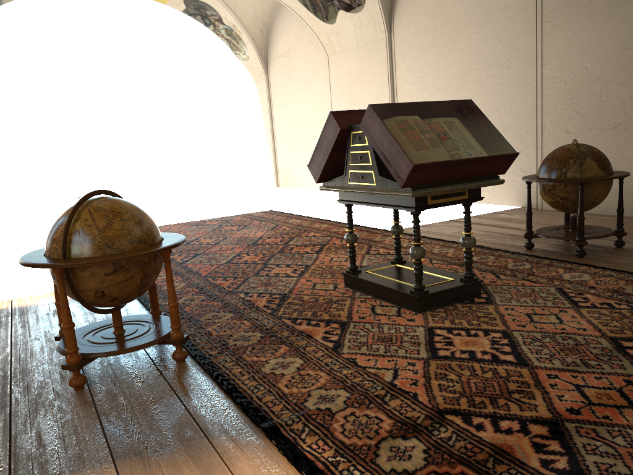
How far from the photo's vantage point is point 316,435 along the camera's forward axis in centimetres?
316

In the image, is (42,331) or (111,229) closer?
(111,229)

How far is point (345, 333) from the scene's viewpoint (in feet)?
15.7

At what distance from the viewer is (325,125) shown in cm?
566

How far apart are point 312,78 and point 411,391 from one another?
1596 cm

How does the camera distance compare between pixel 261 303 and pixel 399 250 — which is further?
pixel 399 250

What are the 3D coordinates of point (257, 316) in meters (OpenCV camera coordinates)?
(-0.59, 0.67, 5.44)

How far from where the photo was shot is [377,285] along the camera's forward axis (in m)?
5.64

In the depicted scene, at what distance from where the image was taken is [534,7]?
10.4 metres

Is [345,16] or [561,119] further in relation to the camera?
[345,16]

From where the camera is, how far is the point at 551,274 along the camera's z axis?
6.09 m

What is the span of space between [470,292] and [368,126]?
1.92 meters

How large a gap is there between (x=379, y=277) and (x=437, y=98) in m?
8.50

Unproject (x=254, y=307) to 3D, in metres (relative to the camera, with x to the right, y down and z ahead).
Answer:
(-0.65, 0.62, 5.77)

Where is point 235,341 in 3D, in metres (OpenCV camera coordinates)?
(-0.71, 0.82, 4.79)

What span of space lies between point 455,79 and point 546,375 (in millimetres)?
10108

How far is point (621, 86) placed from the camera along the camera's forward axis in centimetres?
909

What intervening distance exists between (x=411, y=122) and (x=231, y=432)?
3.09m

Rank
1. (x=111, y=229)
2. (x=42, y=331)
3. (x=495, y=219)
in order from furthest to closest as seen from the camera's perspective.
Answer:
1. (x=495, y=219)
2. (x=42, y=331)
3. (x=111, y=229)

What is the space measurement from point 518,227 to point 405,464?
7099 millimetres

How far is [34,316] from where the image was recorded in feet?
20.3

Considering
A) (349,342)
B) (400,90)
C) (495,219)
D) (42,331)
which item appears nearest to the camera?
(349,342)

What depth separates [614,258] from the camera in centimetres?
668
